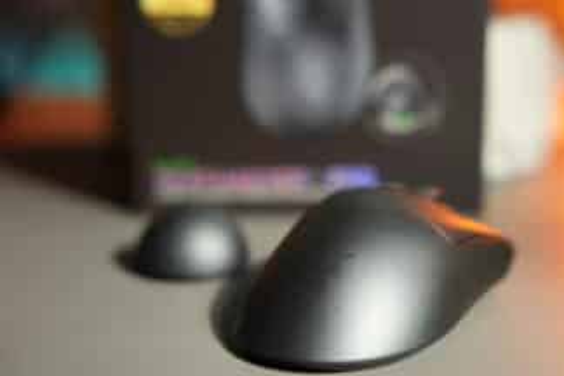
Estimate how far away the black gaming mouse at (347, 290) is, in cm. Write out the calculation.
Edge pixels: (235, 282), (496, 282)
True size ≈ 9.5 cm
Apparent size = 496 - 235 = 261 px
Focal length ≈ 1150 px
Distance = focal length × true size / apparent size = 1150 × 9.5 / 261 = 41.9 cm
